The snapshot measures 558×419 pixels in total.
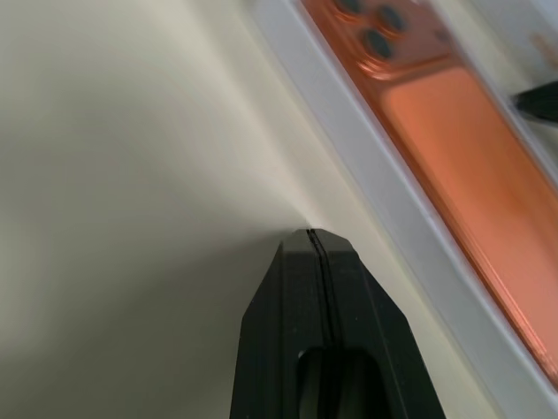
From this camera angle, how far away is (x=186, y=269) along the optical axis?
8.5 cm

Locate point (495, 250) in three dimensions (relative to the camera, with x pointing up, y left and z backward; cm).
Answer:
(-1.2, -6.6, -10.4)

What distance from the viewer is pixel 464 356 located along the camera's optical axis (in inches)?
4.18

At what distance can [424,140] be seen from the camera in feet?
0.359

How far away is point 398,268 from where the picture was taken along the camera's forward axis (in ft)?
0.355

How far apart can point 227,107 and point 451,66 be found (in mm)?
86

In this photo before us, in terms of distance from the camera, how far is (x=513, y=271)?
0.102 metres

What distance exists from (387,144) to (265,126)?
0.037m

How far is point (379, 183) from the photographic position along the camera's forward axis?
107 mm

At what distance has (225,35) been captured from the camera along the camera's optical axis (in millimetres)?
112

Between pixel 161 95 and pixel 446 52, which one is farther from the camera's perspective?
pixel 446 52

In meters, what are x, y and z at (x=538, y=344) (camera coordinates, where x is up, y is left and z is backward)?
(-0.038, -0.074, -0.097)

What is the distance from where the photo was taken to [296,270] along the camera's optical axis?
0.070m

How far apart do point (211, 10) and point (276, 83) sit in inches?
1.34

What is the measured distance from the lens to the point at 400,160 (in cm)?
10.4

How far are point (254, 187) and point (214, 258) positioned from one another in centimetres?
2.5

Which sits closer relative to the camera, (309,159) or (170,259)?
(170,259)

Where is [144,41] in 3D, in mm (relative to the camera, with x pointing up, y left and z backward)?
(49, 39, -100)

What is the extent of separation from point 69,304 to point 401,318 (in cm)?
7.0

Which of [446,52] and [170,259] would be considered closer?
[170,259]
